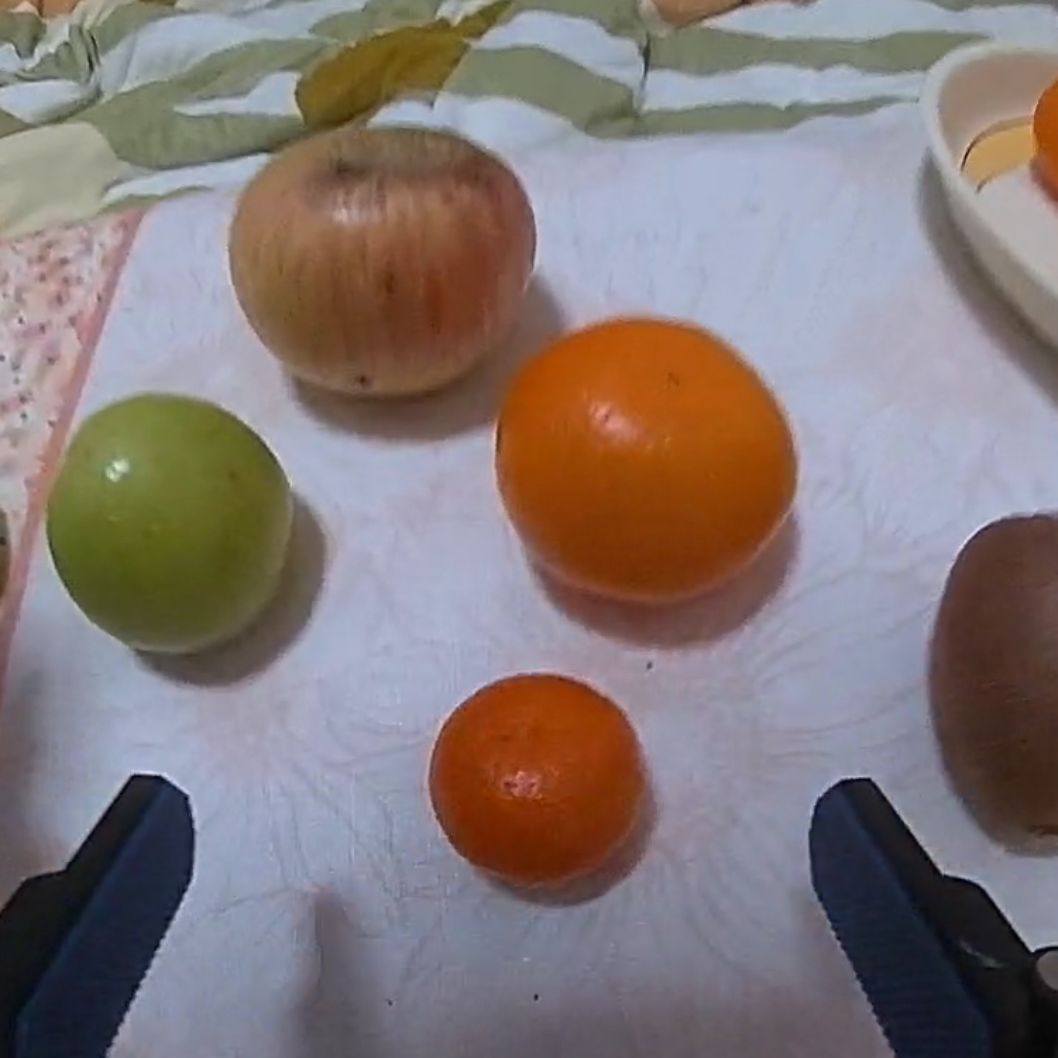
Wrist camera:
For a person facing the camera, which one is on their left, the small mandarin at <536, 777> or the kiwi?
the kiwi
In a copy of this image mirrored top-to-bottom, is the small mandarin at <536, 777> to the left or right of the kiwi?
left
